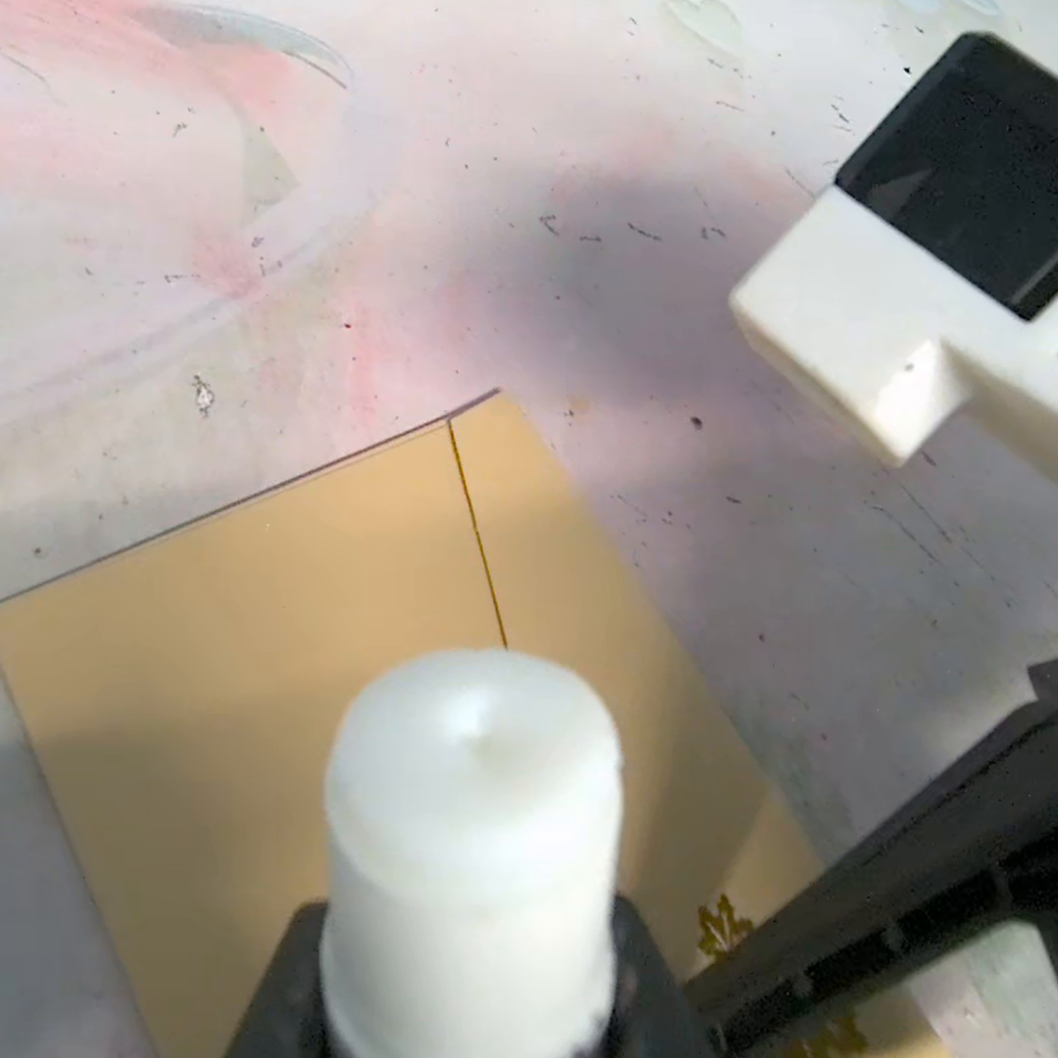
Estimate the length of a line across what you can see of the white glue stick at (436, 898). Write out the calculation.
True size ≈ 2.0 cm
Opposite edges: (330, 895), (609, 904)
Size in the image = √((609 - 330)² + (904 - 895)²) = 279 px
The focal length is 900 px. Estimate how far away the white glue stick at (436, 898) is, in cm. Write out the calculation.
Distance = focal length × true size / size in the image = 900 × 2.0 / 279 = 6.5 cm
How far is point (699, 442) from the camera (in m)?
0.219
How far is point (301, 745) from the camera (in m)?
0.149
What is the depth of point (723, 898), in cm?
15.9
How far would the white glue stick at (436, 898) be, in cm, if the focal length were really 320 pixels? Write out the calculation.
Distance = focal length × true size / size in the image = 320 × 2.0 / 279 = 2.3 cm
